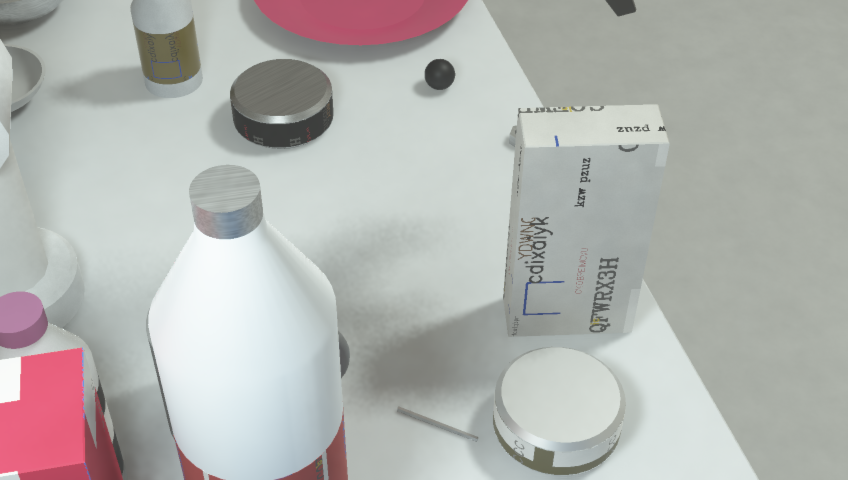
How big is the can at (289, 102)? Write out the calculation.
Real size ≈ 8.3 cm
Endpoints: (231, 106), (332, 100)
Size in pixels = √((332 − 231)² + (106 − 100)²) = 101 px
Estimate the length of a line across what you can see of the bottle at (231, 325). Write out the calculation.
Real size ≈ 8.5 cm
Endpoints: (149, 331), (336, 318)
Size in pixels = √((336 − 149)² + (331 − 318)²) = 187 px
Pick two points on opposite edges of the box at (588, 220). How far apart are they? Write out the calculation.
Real size ≈ 9.2 cm
Endpoints: (510, 214), (652, 226)
Size in pixels = √((652 − 510)² + (226 − 214)²) = 143 px
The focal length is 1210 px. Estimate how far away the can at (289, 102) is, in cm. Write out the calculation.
Distance = focal length × real size ÷ size in pixels = 1210 × 8.3 ÷ 101 = 99.4 cm
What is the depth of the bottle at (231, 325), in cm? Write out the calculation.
Distance = focal length × real size ÷ size in pixels = 1210 × 8.5 ÷ 187 = 55.0 cm
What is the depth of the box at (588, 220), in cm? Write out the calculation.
Distance = focal length × real size ÷ size in pixels = 1210 × 9.2 ÷ 143 = 77.8 cm
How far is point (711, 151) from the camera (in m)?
2.381
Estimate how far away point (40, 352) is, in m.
0.659
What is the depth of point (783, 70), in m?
2.567
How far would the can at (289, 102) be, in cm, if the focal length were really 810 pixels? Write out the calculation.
Distance = focal length × real size ÷ size in pixels = 810 × 8.3 ÷ 101 = 66.6 cm
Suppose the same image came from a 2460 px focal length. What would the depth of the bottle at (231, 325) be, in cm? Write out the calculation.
Distance = focal length × real size ÷ size in pixels = 2460 × 8.5 ÷ 187 = 111.8 cm
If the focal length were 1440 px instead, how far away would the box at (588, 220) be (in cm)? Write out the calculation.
Distance = focal length × real size ÷ size in pixels = 1440 × 9.2 ÷ 143 = 92.6 cm
